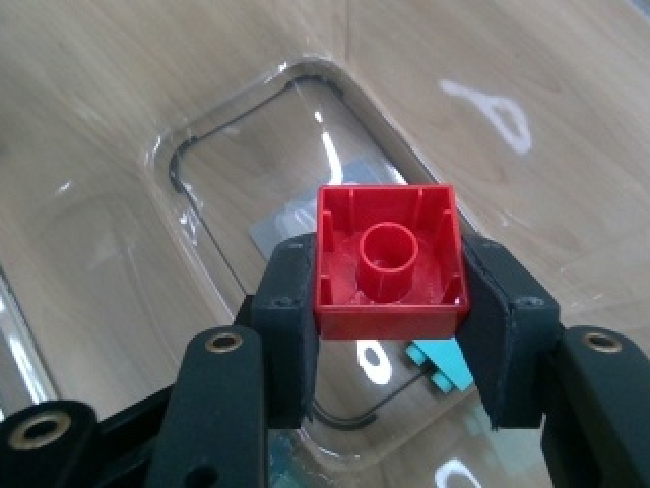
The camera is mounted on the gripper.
The teal brick at 441,364: less than 8 centimetres from camera? -> No.
Is the spot at pixel 112,389 less than 16 centimetres from the camera? -> No.
How far away from the viewer does the spot at pixel 1,57 sit? -> 27.2 centimetres.
Tell me if the spot at pixel 263,316 is nearer to the camera than 4 centimetres. -> No.
Depth to the spot at pixel 218,232, please. -> 22.8 centimetres.
distance from camera to the spot at pixel 181,336? -> 21.5 centimetres.
how far away is the spot at pixel 63,240 from the camera in this shot -> 23.4 centimetres.
